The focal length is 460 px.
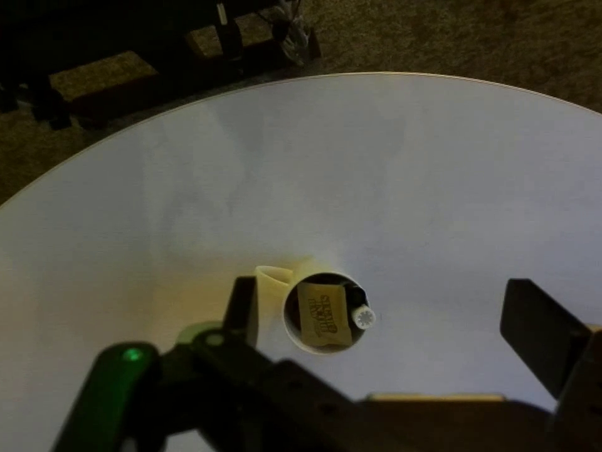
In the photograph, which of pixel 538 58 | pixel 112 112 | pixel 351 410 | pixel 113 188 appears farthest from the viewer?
pixel 538 58

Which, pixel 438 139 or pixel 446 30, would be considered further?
pixel 446 30

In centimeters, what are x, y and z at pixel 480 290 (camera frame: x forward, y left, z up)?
(53.0, -20.5, -7.5)

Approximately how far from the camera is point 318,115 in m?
0.494

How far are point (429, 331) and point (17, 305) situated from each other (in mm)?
469

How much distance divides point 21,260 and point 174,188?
7.45 inches

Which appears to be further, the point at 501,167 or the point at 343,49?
the point at 343,49

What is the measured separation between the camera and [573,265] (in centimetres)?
52.9

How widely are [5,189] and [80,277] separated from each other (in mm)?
907

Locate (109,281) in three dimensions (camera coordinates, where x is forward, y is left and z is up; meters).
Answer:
(0.512, 0.214, -0.062)

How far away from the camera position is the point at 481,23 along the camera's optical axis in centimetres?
123.8

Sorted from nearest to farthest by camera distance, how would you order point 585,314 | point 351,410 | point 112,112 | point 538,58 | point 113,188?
1. point 351,410
2. point 113,188
3. point 585,314
4. point 112,112
5. point 538,58

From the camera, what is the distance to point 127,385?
96 mm

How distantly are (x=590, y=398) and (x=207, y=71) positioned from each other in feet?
3.836

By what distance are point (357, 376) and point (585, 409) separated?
47.7cm

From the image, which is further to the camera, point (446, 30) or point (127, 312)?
point (446, 30)

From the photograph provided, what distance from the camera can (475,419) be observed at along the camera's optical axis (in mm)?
90

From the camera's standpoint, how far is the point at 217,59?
113.4 centimetres

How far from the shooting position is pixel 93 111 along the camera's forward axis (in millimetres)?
1151

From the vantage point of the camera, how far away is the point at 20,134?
120.4cm

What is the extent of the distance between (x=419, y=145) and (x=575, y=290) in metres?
0.248

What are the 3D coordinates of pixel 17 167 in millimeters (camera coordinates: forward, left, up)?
(1215, 754, 154)

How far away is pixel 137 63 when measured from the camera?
3.854 feet
